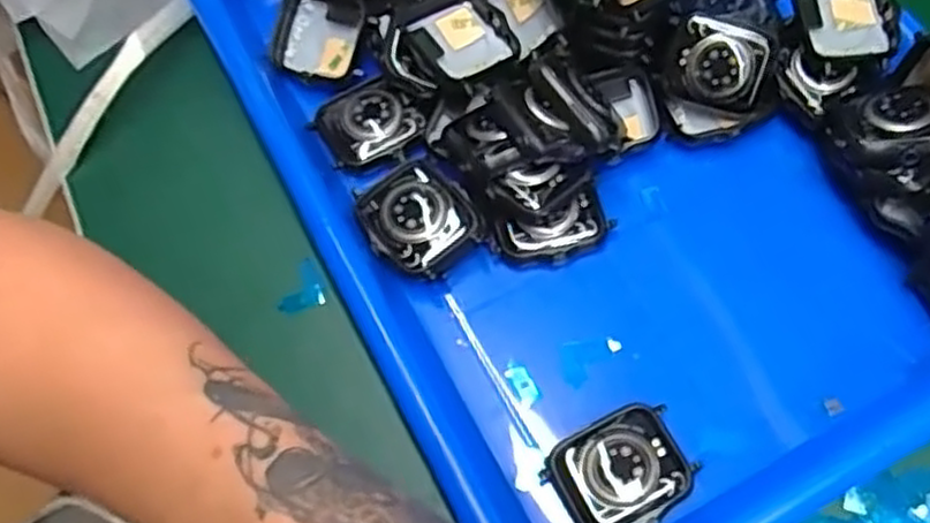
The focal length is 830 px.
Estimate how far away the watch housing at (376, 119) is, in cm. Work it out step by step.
Endpoints: (330, 153), (414, 99)
Physical span ≈ 4.1 cm
Span in pixels = sqrt((414 - 330)^2 + (153 - 99)^2) = 100 px
Distance from the camera = focal length * physical span / span in pixels = 830 * 4.1 / 100 = 34.0 cm
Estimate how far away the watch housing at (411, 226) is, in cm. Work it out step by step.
Endpoints: (382, 178), (453, 263)
Physical span ≈ 4.2 cm
Span in pixels = sqrt((453 - 382)^2 + (263 - 178)^2) = 111 px
Distance from the camera = focal length * physical span / span in pixels = 830 * 4.2 / 111 = 31.4 cm
